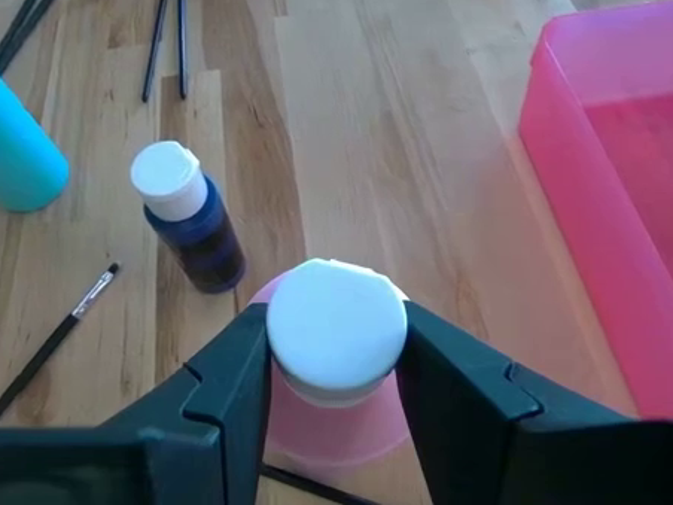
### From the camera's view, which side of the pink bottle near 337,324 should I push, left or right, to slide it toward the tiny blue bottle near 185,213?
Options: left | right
right

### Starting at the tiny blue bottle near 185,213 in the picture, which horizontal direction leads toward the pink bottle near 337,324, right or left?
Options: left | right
right

